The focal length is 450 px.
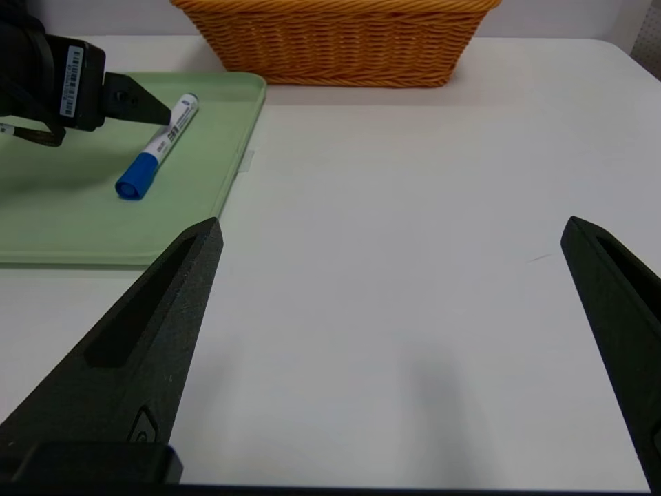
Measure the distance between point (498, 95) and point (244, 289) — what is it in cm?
32.9

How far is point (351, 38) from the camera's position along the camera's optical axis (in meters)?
0.40

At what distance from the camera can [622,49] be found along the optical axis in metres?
0.57

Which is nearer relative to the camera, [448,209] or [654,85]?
[448,209]

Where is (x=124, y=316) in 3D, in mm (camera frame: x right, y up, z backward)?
(-38, -13, -83)

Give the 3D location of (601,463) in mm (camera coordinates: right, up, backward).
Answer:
(110, -87, -174)

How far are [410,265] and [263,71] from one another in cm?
29.1

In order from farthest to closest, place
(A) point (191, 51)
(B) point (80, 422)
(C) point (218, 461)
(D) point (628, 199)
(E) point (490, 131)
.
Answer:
(A) point (191, 51)
(E) point (490, 131)
(D) point (628, 199)
(C) point (218, 461)
(B) point (80, 422)

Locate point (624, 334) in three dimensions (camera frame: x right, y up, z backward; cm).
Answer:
(5.9, -1.7, -8.6)

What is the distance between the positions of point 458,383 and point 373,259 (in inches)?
3.57

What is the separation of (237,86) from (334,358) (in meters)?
0.33

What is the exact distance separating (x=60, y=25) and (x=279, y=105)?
1.273ft

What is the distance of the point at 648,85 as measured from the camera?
443 mm

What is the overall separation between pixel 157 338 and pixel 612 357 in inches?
3.58

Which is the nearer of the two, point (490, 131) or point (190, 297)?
point (190, 297)

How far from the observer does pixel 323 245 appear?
277 millimetres

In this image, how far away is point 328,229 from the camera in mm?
289

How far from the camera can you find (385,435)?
0.19 m

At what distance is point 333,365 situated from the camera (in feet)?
0.70

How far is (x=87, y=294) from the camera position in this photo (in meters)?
0.25

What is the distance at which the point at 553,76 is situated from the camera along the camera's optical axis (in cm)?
46.4

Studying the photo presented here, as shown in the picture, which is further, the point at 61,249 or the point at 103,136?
the point at 103,136

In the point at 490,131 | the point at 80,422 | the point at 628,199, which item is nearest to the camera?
the point at 80,422
